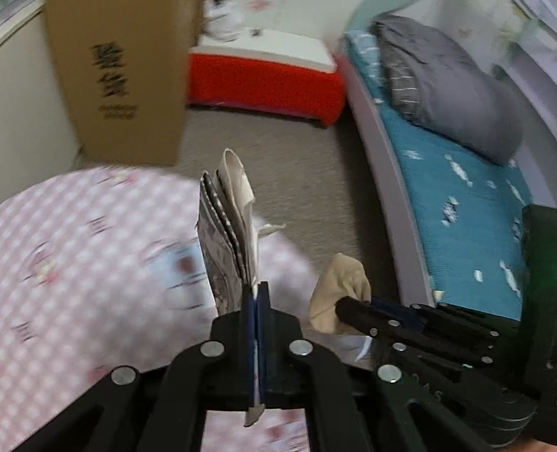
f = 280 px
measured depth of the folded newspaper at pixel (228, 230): 5.4 inches
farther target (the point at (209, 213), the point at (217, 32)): The point at (217, 32)
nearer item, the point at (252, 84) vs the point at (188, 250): The point at (188, 250)
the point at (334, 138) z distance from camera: 59.4 inches
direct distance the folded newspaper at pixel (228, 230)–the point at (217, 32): 50.7 inches
